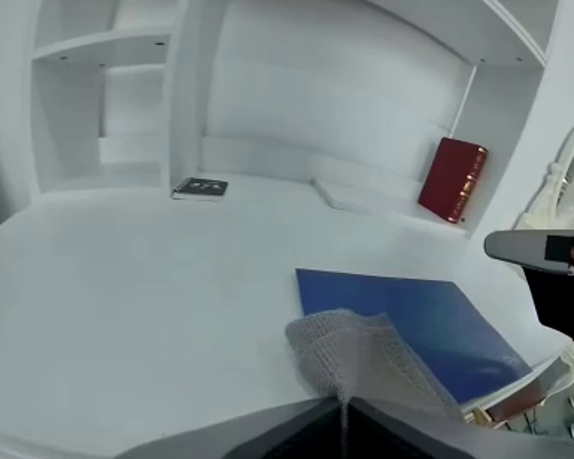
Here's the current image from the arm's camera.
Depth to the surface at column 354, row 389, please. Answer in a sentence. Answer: Measured from the camera, the surface at column 354, row 389 is 9.1 centimeters away.
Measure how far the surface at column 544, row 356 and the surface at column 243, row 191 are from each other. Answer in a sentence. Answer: The distance separating the surface at column 544, row 356 and the surface at column 243, row 191 is roughly 54.1 centimeters.
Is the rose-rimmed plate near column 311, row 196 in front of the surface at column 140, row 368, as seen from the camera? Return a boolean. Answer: This photo doesn't show any rose-rimmed plate.
